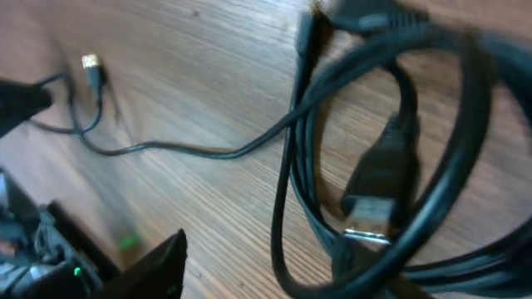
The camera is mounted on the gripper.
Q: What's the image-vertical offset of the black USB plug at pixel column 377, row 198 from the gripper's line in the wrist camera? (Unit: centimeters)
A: Up: 0.1 centimetres.
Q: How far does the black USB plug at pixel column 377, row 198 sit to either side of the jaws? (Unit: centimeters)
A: Right: 5.1 centimetres.
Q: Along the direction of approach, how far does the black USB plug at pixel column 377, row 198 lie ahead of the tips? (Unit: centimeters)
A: 2.9 centimetres.
